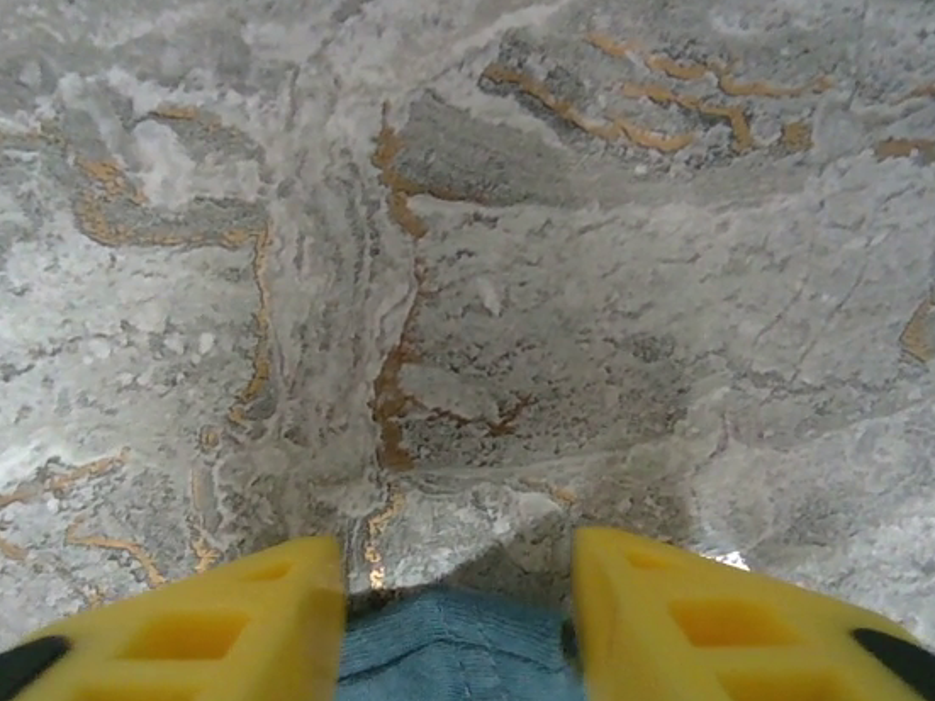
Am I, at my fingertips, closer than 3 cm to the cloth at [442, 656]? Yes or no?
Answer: Yes.
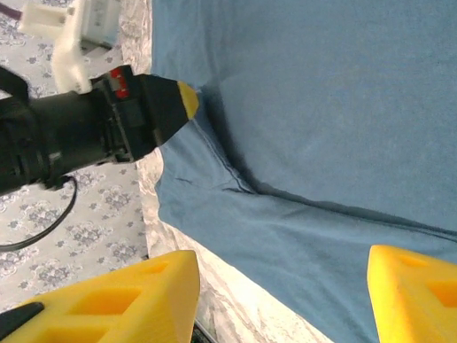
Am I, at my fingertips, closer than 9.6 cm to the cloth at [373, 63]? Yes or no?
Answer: No.
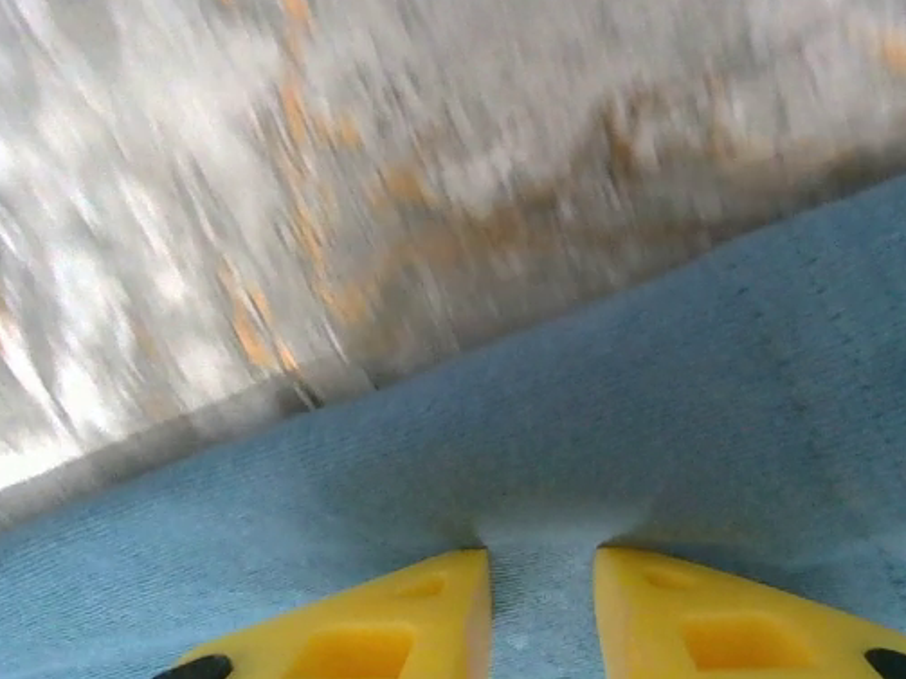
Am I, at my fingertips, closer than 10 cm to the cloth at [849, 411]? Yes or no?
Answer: Yes.
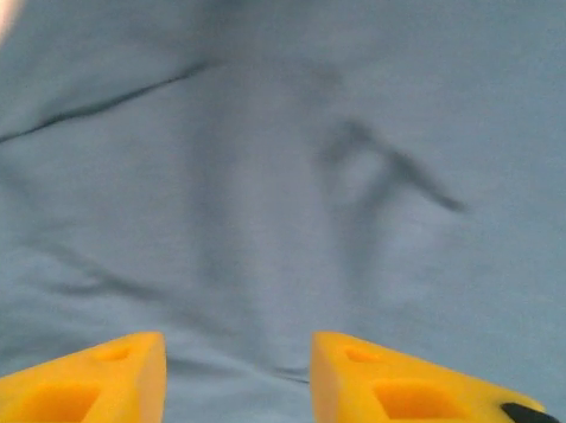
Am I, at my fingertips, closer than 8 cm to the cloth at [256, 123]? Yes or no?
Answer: No.
